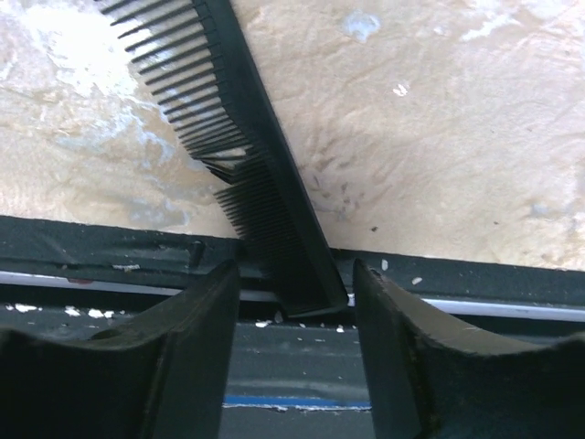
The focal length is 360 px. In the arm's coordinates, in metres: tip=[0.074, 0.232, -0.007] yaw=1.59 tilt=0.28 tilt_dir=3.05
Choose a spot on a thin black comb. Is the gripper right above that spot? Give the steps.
Thin black comb: at (187, 46)
Spot straight below the gripper: (296, 268)
Offset right in the image ≈ -0.025 m
Offset up in the image ≈ 0.087 m
Image right, in the arm's axes = (cos(yaw), sin(yaw)) = (cos(1.59), sin(1.59)) = (-0.019, 1.000)
Image up, in the arm's axes = (-sin(yaw), cos(yaw)) = (-1.000, -0.019)
Move = offset right × image right + offset up × image up = -0.025 × (-0.019, 1.000) + 0.087 × (-1.000, -0.019) = (-0.087, -0.027) m
New position = tip + move = (0.074, 0.232) + (-0.087, -0.027) = (-0.013, 0.205) m
Distance to move = √((-0.087)² + (-0.027)²) = 0.091 m
Lined up (within 0.02 m)? 0.091 ≥ 0.02, so no
